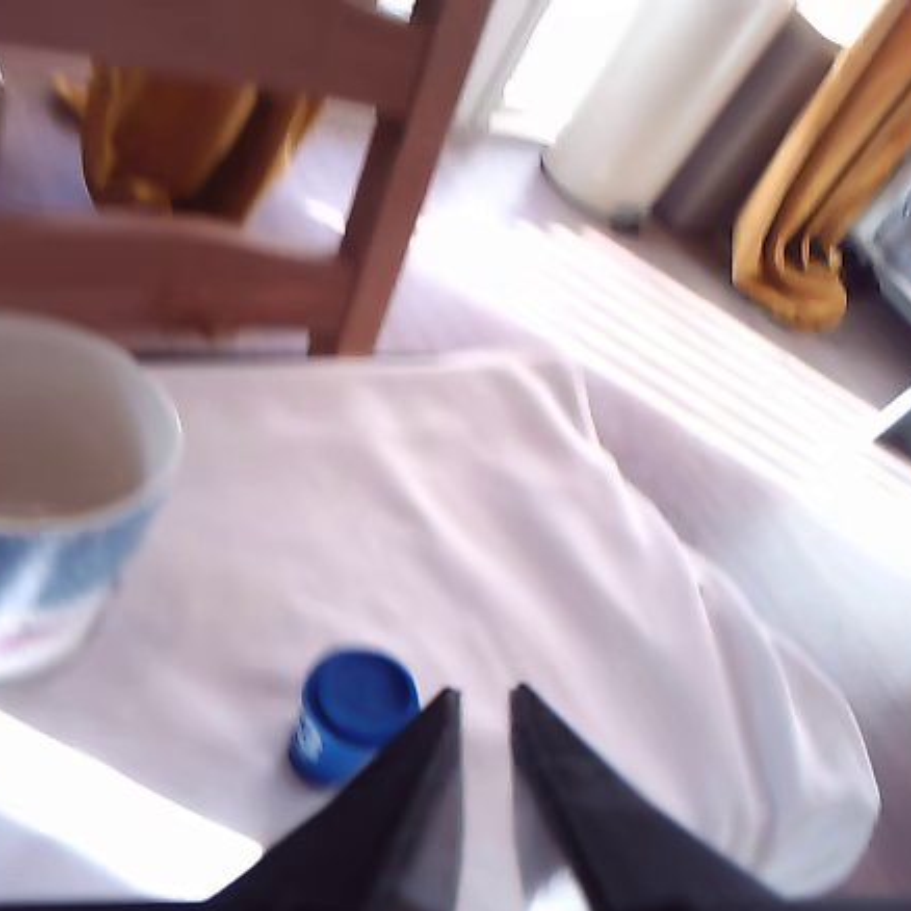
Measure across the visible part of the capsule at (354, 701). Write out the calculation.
Physical size ≈ 4.6 cm
Edges: (291, 764), (396, 660)
Size in the image = sqrt((396 - 291)^2 + (764 - 660)^2) = 148 px
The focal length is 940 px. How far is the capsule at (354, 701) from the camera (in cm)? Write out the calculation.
Distance from the camera = focal length * physical size / size in the image = 940 * 4.6 / 148 = 29.2 cm
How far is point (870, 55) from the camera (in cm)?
234.7
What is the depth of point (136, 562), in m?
0.325
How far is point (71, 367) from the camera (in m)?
0.280
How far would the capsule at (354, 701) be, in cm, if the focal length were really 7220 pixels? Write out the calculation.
Distance from the camera = focal length * physical size / size in the image = 7220 * 4.6 / 148 = 224.4 cm
